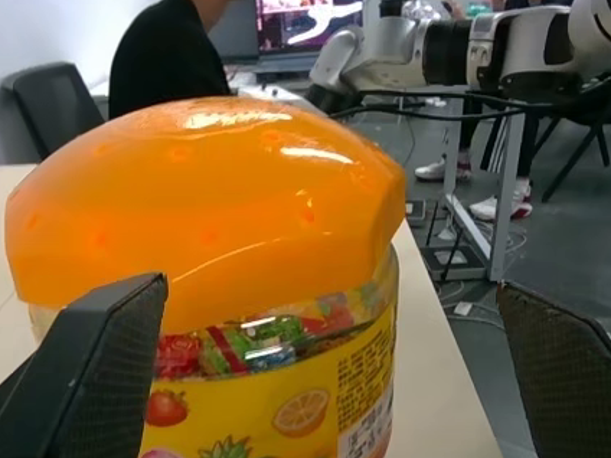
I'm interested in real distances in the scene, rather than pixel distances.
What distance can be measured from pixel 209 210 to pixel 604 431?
93 millimetres

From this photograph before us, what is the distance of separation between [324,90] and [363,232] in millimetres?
395

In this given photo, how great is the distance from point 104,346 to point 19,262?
3.61 inches

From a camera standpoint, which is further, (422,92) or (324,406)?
(422,92)

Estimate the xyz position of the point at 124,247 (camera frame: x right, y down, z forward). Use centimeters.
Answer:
(-4.2, 0.4, 13.2)

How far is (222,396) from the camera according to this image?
14.0 centimetres

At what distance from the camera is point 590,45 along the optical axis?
15.95 inches

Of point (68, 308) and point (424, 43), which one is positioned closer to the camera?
point (68, 308)

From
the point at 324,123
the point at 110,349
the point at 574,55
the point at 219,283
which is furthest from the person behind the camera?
the point at 574,55

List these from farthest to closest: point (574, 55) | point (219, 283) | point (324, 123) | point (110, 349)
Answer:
point (574, 55), point (324, 123), point (219, 283), point (110, 349)

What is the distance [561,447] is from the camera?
3.14 inches

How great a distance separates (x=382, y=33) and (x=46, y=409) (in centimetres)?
47.5

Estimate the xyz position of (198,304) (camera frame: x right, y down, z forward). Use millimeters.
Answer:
(-25, 18, 130)

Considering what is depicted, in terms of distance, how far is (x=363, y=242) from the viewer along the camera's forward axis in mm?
150

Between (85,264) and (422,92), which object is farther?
(422,92)

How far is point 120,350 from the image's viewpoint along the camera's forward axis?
0.08 meters

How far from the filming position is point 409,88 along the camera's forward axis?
49.7 centimetres

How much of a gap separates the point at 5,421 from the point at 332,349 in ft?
0.33

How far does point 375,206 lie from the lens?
15.5cm

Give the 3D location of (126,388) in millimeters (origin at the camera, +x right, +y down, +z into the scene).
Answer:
(-25, 23, 79)

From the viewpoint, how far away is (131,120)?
0.598 ft

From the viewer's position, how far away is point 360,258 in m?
0.15
